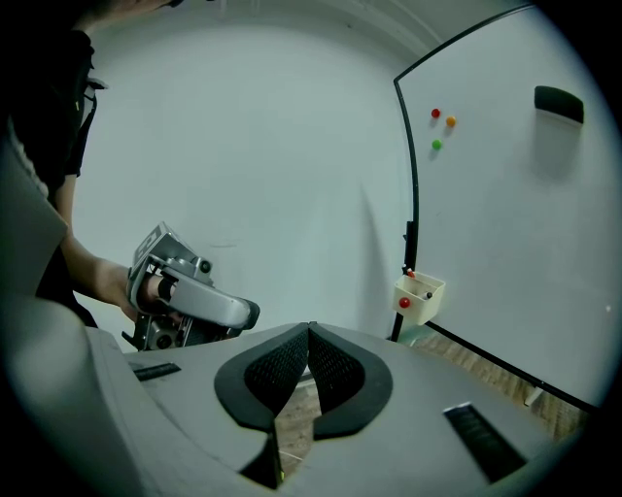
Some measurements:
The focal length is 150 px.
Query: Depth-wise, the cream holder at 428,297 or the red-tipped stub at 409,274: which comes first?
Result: the cream holder
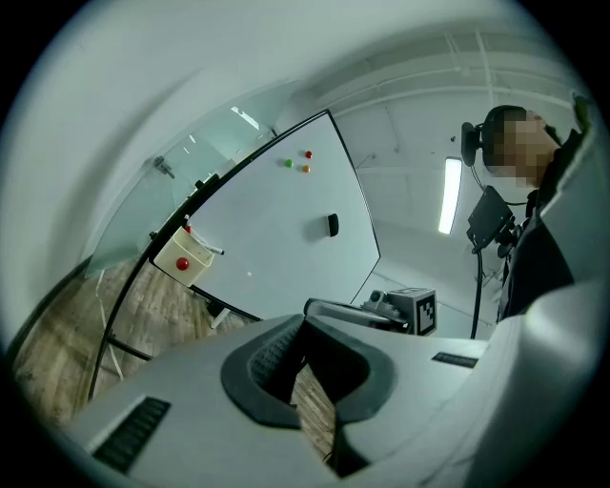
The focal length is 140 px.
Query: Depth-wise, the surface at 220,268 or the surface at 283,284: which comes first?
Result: the surface at 220,268
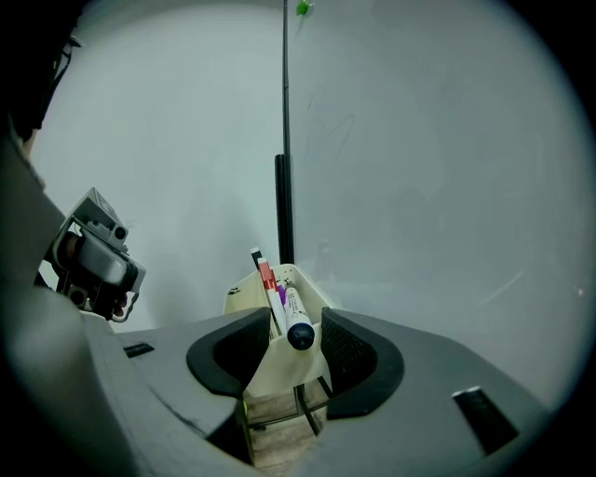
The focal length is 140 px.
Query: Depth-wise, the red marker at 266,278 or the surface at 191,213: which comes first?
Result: the red marker at 266,278
